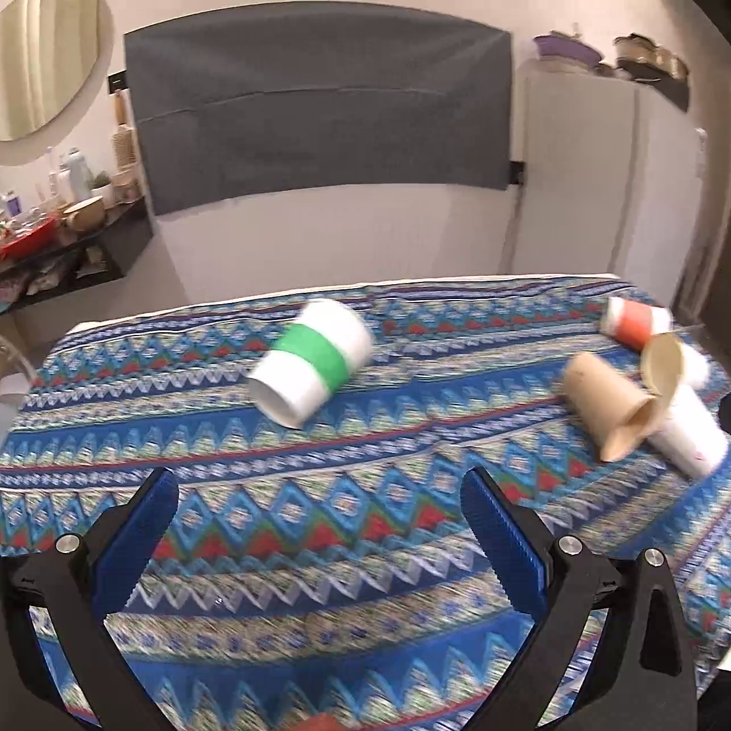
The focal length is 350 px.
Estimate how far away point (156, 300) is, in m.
1.086
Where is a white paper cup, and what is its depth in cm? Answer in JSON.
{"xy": [326, 343], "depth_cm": 26.8}
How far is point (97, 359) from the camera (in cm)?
36.2
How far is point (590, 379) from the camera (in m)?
0.238
